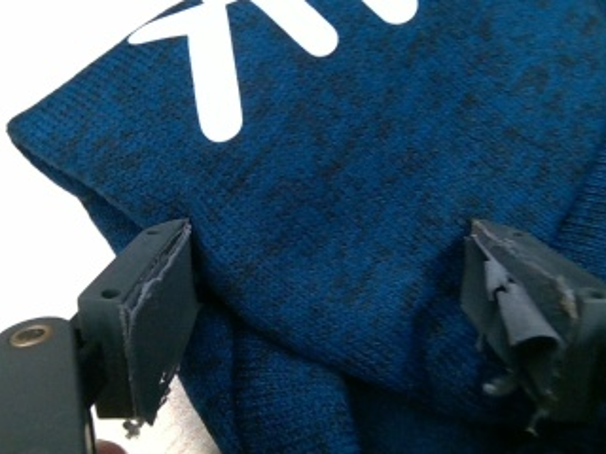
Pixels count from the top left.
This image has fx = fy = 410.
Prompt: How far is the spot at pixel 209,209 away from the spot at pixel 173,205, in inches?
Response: ~0.4 inches

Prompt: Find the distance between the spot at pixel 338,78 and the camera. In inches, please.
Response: The depth is 4.9 inches.

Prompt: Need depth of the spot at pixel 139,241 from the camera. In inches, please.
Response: The depth is 3.3 inches.

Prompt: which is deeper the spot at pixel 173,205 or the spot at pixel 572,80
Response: The spot at pixel 572,80, I'd say.

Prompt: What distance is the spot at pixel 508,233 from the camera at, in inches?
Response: The depth is 3.5 inches.

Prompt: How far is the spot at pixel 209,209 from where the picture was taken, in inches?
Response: 4.1 inches or so.

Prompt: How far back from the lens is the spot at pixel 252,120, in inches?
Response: It's 4.7 inches away.

